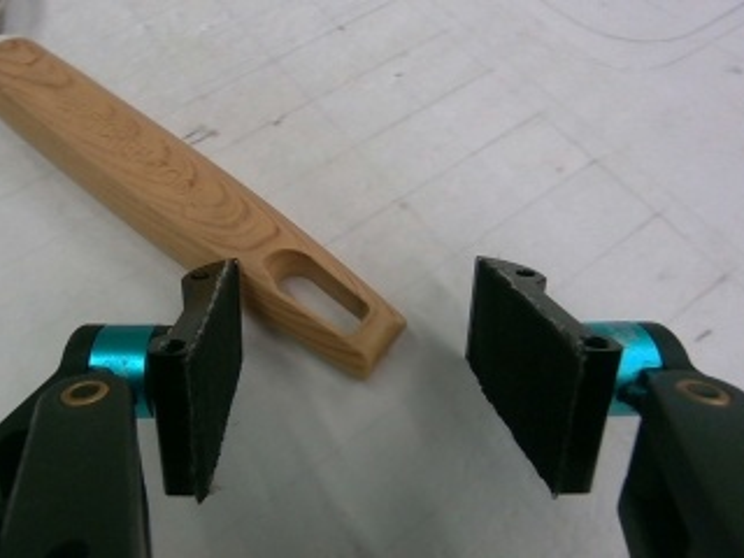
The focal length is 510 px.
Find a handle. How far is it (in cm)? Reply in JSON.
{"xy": [161, 187], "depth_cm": 10.7}
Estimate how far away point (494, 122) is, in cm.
13.2
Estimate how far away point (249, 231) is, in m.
0.10
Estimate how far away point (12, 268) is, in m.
0.12
